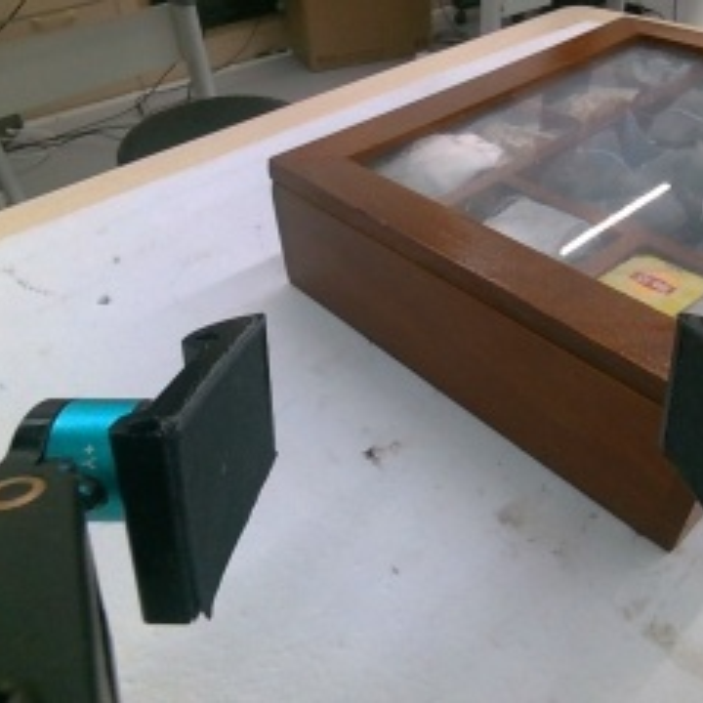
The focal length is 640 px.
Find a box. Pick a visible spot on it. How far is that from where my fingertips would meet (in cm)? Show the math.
Where the fingertips would meet: at (470, 386), depth ~ 11.2 cm
Box: at (347, 33), depth ~ 239.1 cm
Ahead = object depth - fingertip depth = 239.1 - 11.2 = 227.9 cm
Right of the fingertips ~ -24.9 cm
Down from the fingertips ~ -120.1 cm
Distance = sqrt(ahead**2 + right**2 + down**2) = sqrt(227.9**2 + (-24.9)**2 + (-120.1)**2) = 258.8 cm
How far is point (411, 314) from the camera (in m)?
0.227
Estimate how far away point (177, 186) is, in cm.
37.2
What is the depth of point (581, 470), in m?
0.197
